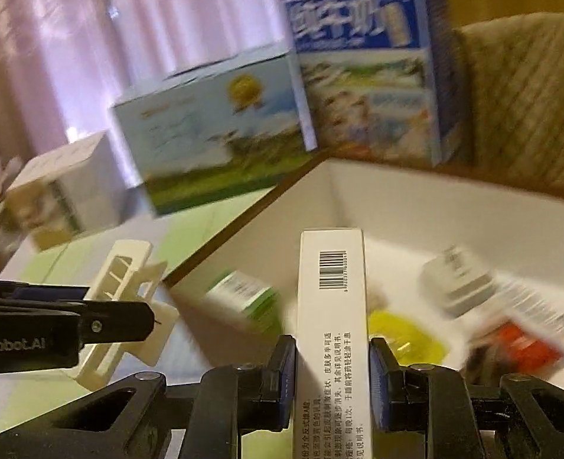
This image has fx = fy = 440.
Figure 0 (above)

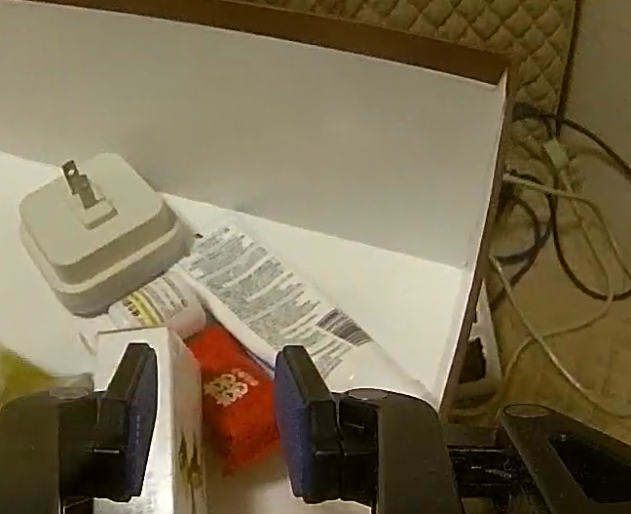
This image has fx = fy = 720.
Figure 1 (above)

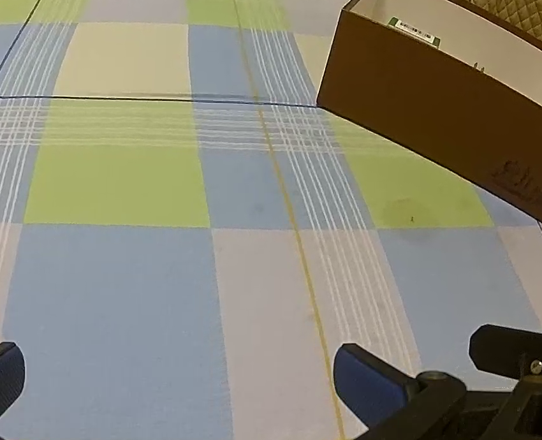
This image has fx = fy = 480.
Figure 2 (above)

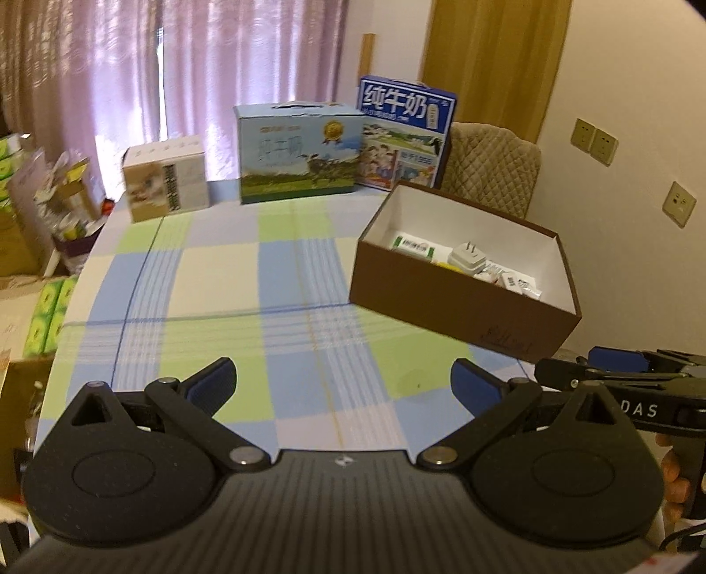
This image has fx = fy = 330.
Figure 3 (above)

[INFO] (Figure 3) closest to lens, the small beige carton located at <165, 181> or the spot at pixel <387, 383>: the spot at pixel <387, 383>
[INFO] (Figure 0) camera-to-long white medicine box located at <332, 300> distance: 14.7 cm
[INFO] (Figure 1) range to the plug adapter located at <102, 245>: 29.7 cm
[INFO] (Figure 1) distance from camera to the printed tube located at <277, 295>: 31.1 cm
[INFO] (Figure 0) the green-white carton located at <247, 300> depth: 32.3 cm
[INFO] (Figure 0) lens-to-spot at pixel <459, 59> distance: 60.5 cm
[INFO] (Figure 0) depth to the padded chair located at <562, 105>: 62.0 cm
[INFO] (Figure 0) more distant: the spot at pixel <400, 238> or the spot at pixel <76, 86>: the spot at pixel <76, 86>
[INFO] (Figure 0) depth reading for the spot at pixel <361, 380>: 12.5 cm
